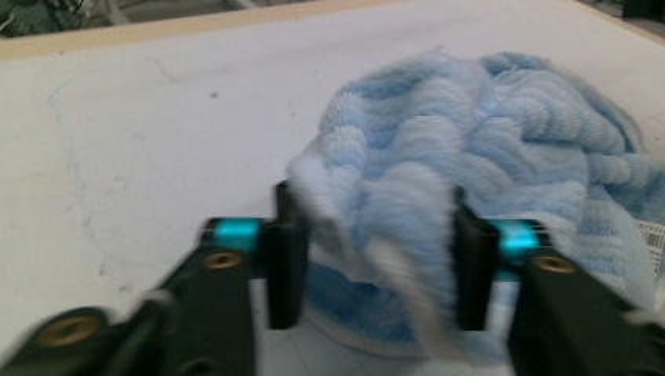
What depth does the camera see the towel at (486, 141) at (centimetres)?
roughly 10.7 cm
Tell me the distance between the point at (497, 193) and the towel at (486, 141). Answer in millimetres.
roughly 17 mm
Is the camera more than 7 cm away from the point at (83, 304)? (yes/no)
yes
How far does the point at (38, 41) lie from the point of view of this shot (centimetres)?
roughly 26.0 cm
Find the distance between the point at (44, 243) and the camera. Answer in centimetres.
roughly 15.4 cm
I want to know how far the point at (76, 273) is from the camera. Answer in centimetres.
roughly 14.6 cm
